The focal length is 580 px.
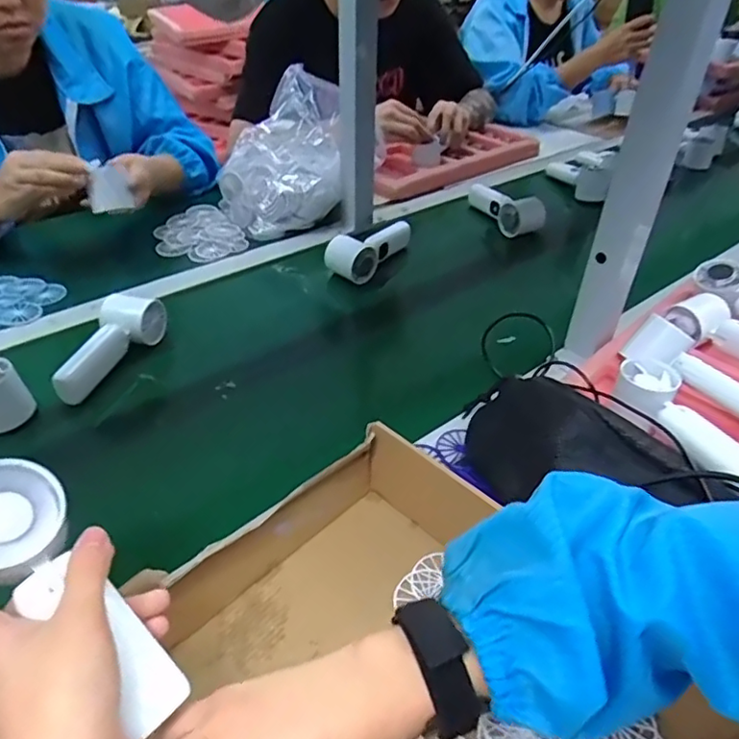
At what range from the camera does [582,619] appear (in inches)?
10.42

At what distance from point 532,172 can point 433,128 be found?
0.744 feet

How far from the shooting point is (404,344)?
3.610 ft

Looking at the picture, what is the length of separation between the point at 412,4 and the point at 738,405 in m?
0.988

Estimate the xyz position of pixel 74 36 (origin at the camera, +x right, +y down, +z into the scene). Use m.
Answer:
(-0.460, -0.520, 0.912)

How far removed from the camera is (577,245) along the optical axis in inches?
44.85

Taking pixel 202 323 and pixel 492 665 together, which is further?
pixel 202 323

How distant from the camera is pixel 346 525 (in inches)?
18.78

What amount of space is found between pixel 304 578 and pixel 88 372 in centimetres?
34.0

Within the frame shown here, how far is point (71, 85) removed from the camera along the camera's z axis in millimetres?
918

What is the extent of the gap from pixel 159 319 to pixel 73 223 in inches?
16.92

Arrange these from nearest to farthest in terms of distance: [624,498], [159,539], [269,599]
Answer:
[624,498] → [269,599] → [159,539]

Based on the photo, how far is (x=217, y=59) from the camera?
160.0 centimetres

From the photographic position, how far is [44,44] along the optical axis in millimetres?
885

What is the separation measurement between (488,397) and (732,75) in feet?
5.046

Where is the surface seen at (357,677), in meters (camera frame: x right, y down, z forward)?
(-0.006, 0.149, 0.278)

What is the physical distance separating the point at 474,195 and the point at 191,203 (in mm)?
490

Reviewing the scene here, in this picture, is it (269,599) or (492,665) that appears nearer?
(492,665)

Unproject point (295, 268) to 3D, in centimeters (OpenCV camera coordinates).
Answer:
(-12.1, -16.5, 94.8)

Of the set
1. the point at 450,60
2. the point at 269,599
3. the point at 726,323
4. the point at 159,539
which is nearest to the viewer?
the point at 269,599

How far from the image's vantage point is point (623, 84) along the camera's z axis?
1.428 m

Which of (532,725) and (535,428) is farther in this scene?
(535,428)

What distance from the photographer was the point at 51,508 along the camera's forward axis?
11.83 inches
